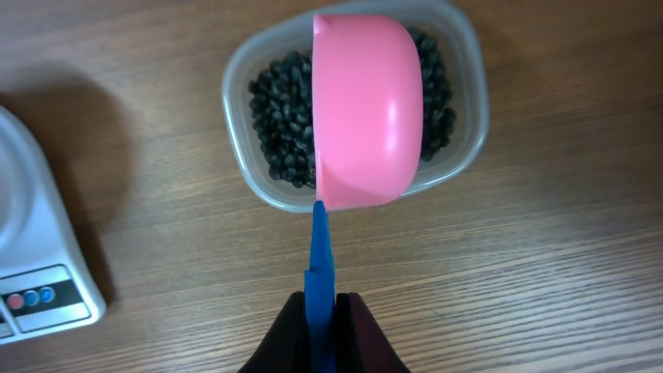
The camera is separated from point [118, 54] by 27.1 centimeters.
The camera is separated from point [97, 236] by 29.7 centimeters.
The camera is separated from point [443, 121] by 23.6 centimeters.
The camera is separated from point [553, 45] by 27.2 centimeters.
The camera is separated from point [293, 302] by 8.4 centimeters.
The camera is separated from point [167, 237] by 29.8 centimeters.
